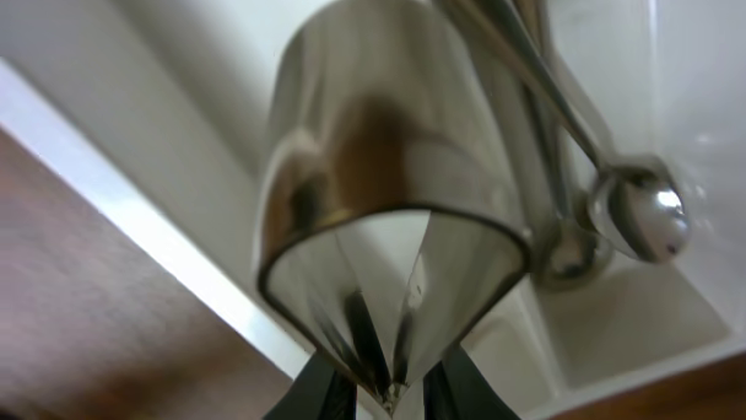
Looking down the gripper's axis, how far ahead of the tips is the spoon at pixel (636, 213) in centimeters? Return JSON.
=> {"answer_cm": 9.8}
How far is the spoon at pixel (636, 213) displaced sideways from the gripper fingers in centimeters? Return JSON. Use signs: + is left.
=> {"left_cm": -11.7}
